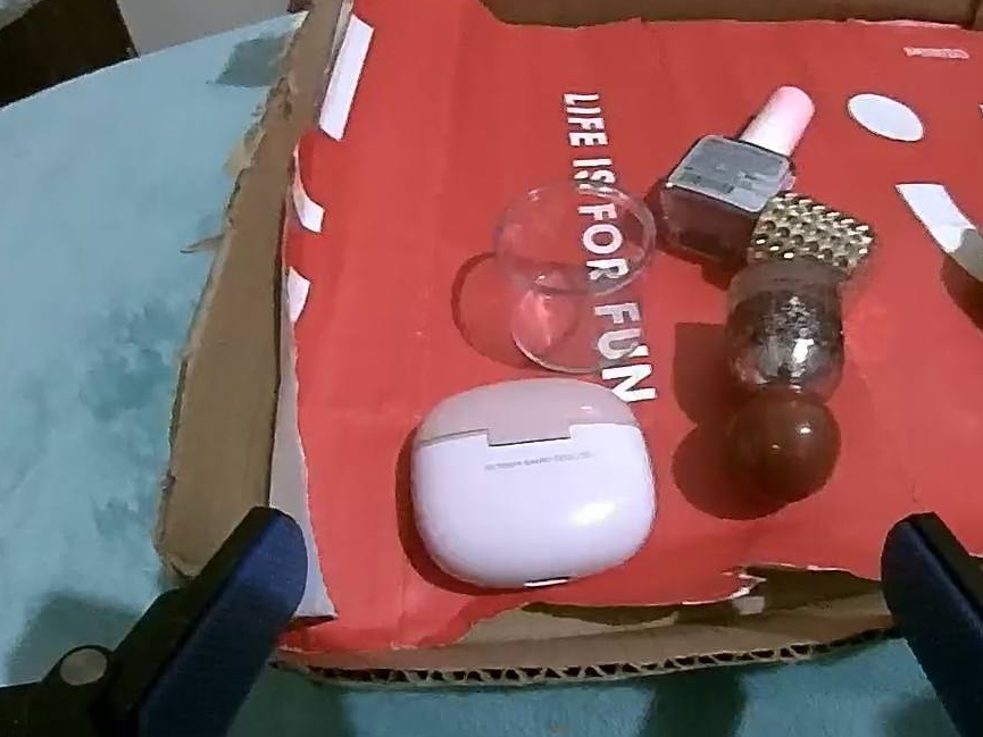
Comparing the brown ball with the white earbud case @ 531,480, is it an error to call the brown ball the larger one?
yes
Is the white earbud case @ 531,480 more likely than the brown ball to fit entirely within the robot hand?
no
Of the two sideways gaps around the pink-capped polish bottle @ 727,173, is the gap to the left border the smaller one?
no
Suppose two copies of the brown ball slid sideways at the same speed in opposite directions. Which way, left or right, is the one that exits the photo last going?
left
If you stood in front of the camera facing into its lens, which hand would be on the side of the pink-capped polish bottle @ 727,173: right or left?
left
If the brown ball were pushed a little toward the right edge of the frame, would it get farther from the centre?
yes
